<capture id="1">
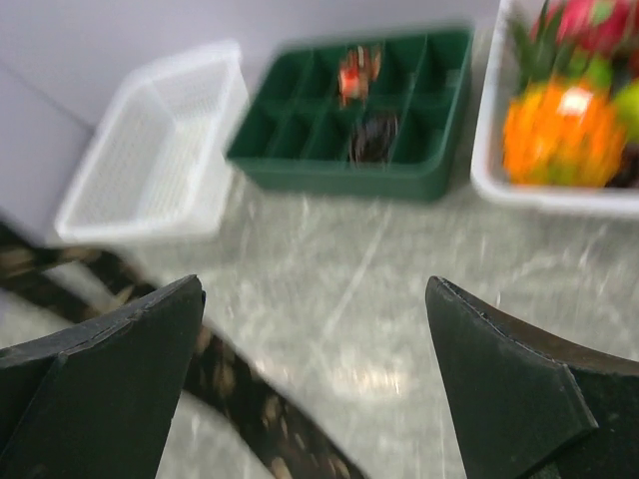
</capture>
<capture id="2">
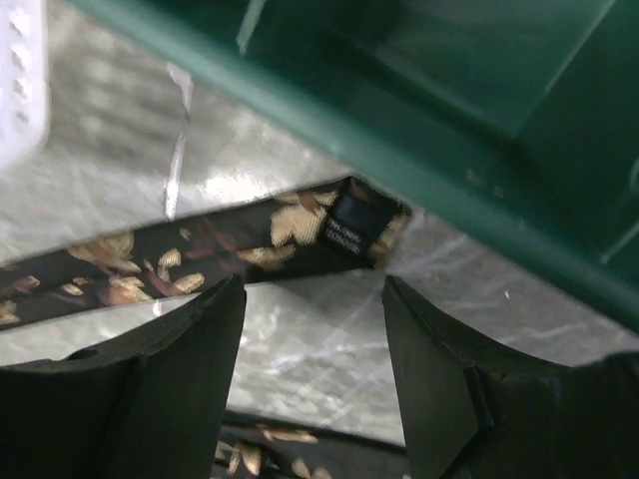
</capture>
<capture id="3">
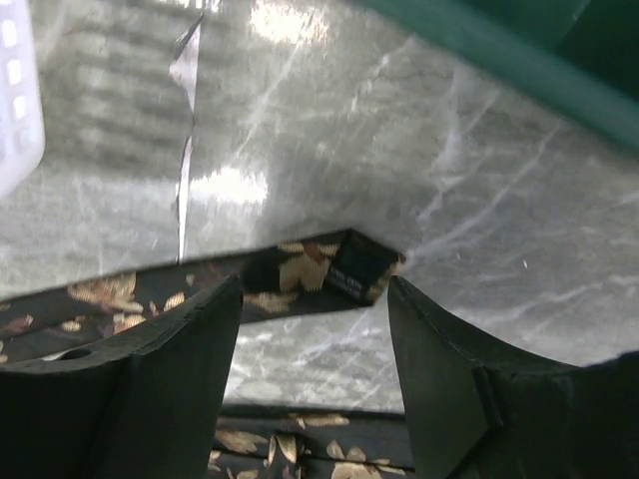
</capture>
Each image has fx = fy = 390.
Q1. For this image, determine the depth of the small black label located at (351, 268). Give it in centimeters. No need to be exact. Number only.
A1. 15

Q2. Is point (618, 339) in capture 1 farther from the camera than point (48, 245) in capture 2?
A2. Yes.

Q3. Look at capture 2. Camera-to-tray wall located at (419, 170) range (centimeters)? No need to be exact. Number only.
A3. 5

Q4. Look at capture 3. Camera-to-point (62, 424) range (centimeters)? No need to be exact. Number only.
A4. 5

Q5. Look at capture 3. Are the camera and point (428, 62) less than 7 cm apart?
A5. No.

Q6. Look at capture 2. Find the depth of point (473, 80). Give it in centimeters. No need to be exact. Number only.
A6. 12

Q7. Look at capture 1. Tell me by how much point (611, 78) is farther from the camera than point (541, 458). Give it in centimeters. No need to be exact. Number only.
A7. 34

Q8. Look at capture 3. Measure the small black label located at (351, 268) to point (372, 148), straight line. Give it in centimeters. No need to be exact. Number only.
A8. 5

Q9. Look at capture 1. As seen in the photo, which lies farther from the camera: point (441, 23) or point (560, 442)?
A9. point (441, 23)

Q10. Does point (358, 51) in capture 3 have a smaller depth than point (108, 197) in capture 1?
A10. Yes.

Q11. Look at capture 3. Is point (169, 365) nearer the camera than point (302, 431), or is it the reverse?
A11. point (169, 365)

